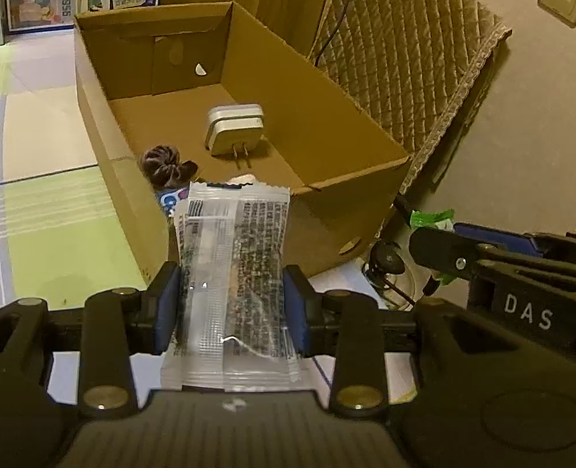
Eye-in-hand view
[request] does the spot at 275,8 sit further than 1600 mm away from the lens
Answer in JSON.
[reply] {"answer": false}
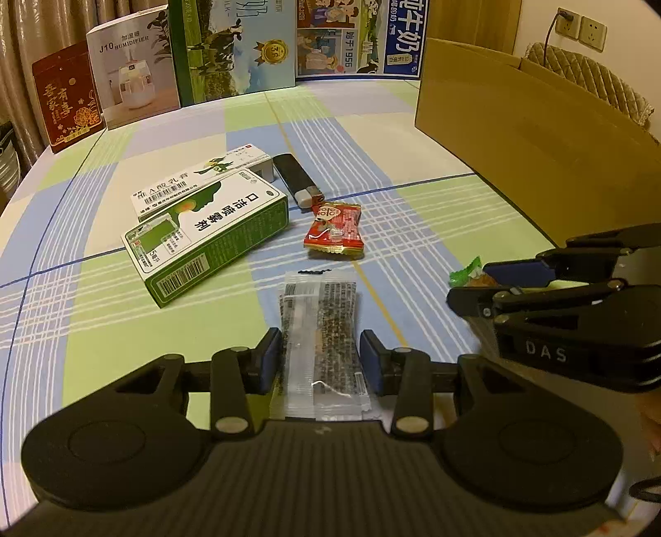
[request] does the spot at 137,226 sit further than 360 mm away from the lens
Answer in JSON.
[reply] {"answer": false}
